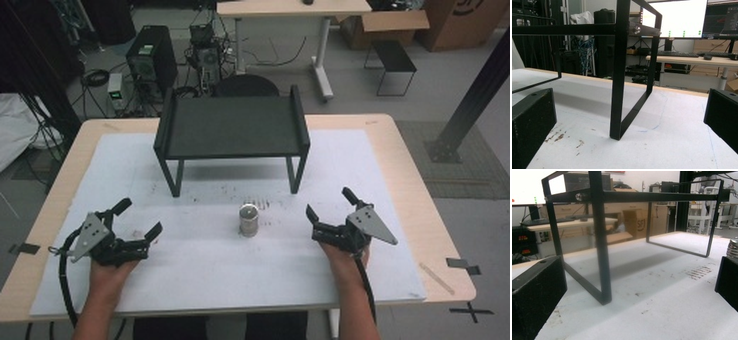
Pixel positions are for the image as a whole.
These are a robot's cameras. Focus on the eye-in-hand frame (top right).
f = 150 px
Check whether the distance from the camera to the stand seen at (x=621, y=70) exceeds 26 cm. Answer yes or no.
no
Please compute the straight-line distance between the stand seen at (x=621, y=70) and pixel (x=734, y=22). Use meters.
roughly 1.64 m
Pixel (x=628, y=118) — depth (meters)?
roughly 0.26 m
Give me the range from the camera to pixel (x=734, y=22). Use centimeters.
roughly 140 cm
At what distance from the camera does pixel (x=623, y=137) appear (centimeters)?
roughly 21 cm
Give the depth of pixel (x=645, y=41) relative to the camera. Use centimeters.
roughly 324 cm
